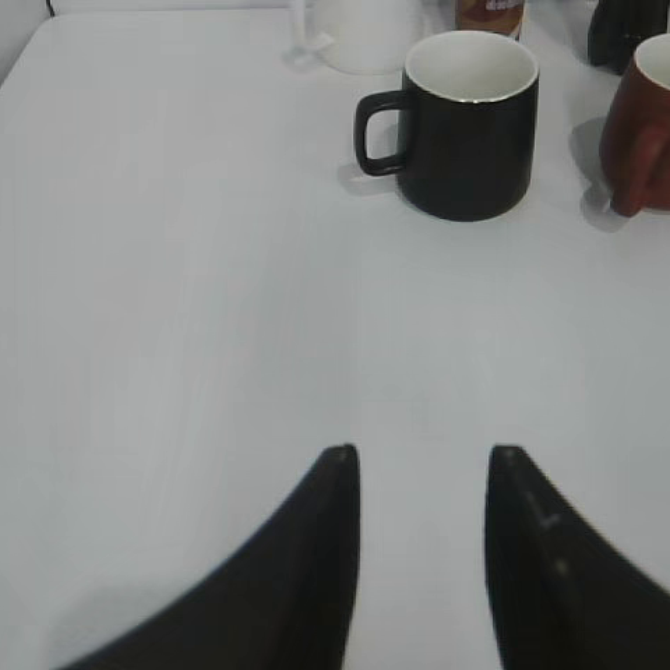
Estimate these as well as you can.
By my estimate, the black cup is 0.386 meters from the camera.
The real width of the black cup is roughly 0.108 meters.
